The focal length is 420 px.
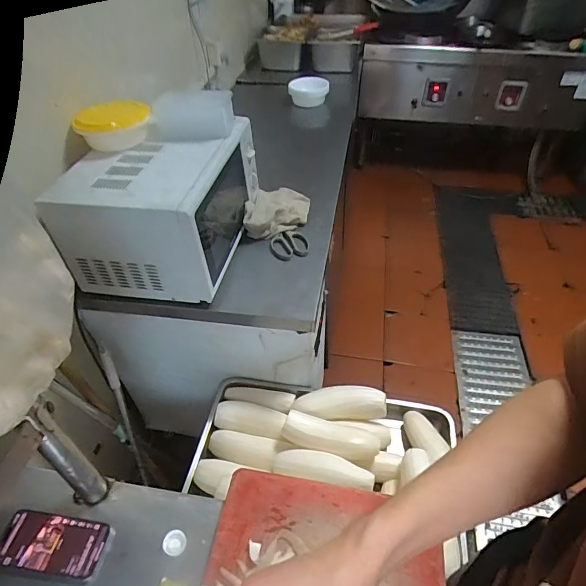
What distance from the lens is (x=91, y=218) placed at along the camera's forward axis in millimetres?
812

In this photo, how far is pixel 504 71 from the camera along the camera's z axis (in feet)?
7.281

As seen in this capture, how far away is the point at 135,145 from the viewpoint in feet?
3.291

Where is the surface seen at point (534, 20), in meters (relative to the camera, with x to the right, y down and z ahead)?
(1.252, -1.413, 2.149)

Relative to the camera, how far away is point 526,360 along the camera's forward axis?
1.738 meters

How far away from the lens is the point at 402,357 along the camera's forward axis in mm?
1916

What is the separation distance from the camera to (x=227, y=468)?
91.1 centimetres

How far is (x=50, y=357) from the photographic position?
0.409 m

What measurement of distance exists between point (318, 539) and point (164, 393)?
807 millimetres

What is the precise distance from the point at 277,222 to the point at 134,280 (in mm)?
400

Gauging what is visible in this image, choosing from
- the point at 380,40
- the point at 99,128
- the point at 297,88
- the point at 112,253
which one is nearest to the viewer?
the point at 112,253

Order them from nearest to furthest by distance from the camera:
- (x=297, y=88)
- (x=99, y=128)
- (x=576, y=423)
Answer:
(x=576, y=423) → (x=99, y=128) → (x=297, y=88)

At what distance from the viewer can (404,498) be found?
32.5 cm

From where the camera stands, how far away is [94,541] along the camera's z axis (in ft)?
1.872

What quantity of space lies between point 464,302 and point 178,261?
1446 mm

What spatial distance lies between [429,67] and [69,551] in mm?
2653

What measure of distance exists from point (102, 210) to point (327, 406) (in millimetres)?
647

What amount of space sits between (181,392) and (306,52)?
2061 millimetres

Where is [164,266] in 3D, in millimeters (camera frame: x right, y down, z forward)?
(-274, -57, 882)

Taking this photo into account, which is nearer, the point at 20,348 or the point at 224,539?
the point at 20,348

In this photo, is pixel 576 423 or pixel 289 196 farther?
pixel 289 196

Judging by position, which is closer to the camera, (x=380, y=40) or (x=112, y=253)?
(x=112, y=253)

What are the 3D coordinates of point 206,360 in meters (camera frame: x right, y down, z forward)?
(-0.228, 0.177, 1.090)
